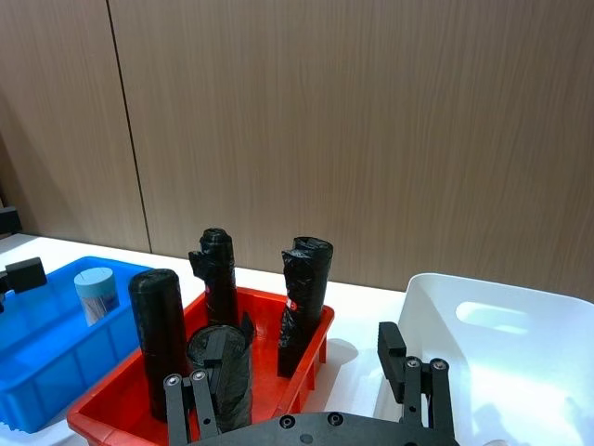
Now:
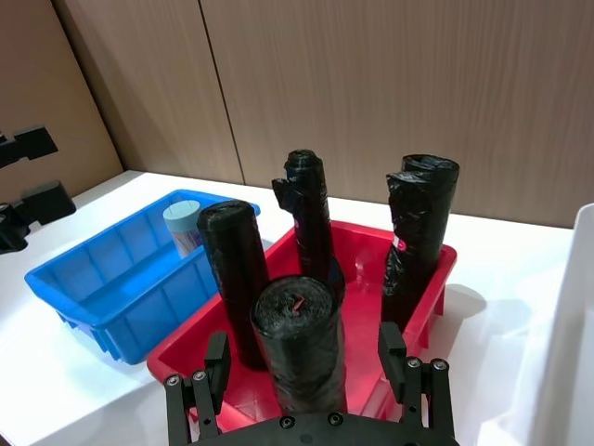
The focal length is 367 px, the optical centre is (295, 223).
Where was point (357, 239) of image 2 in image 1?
[258, 302]
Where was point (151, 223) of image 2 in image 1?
[54, 289]
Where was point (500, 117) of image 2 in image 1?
[364, 209]
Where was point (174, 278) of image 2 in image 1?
[87, 340]
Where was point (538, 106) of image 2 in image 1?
[388, 204]
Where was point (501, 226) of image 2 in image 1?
[369, 292]
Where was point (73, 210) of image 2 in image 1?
[39, 274]
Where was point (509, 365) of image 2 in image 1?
[372, 397]
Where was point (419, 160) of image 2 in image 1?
[305, 241]
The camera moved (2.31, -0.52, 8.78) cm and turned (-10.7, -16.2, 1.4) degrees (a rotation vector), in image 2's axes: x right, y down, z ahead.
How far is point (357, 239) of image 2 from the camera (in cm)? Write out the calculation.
Same point in image 1: (258, 302)
Lens distortion: small
Corrected for the turn = (258, 302) rotated by (10.7, 16.2, -1.4) degrees = (364, 232)
Disparity in x = 364 - 357 = 7 px, too small to triangulate
Estimated depth: about 40.4 cm
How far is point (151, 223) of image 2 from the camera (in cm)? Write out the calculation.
Same point in image 1: (54, 289)
Lens distortion: small
Corrected for the turn = (54, 289) rotated by (10.7, 16.2, -1.4) degrees = (185, 219)
Disparity in x = 185 - 151 = 34 px
Pixels from centre = 185 - 295 = -110 px
Depth = (focal length * move right - pixels from centre * move ahead) / disparity = (367 * 2.31 - (-110) * 8.78) / 34 = (847.77 - (-965.8)) / 34 = 1813.57 / 34 = 53.3 cm
